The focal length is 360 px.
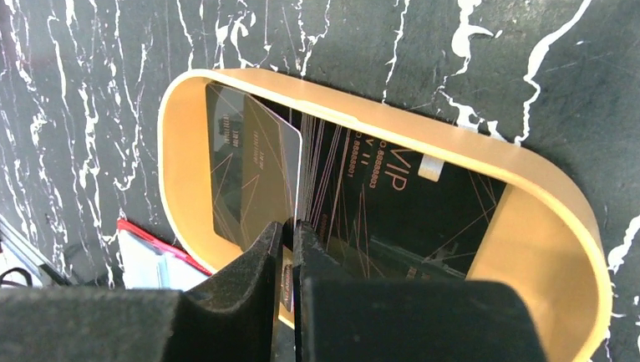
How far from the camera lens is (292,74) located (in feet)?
0.584

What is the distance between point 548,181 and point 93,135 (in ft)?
1.129

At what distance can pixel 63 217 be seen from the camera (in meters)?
0.420

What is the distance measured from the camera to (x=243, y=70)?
6.62 inches

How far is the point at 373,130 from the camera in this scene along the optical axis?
0.115m

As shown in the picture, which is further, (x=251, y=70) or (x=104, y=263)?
(x=104, y=263)

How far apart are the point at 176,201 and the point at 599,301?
0.601 feet

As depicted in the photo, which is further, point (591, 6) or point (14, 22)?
point (14, 22)

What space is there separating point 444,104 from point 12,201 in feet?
2.109

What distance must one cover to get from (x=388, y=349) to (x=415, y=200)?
0.128 meters

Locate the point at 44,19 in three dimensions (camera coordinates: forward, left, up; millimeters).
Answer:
(307, 241, 141)

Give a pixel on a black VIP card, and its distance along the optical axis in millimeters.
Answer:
(403, 215), 158 millimeters

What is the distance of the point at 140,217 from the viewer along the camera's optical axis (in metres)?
0.308

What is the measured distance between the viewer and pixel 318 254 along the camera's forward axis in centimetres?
10.1

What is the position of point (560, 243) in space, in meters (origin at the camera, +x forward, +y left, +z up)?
(0.127, -0.083, -0.022)

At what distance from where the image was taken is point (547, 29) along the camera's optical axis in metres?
0.118

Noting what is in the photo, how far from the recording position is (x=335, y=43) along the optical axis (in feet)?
0.527

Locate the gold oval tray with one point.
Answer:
(537, 198)

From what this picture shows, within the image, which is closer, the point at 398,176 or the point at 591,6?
the point at 591,6
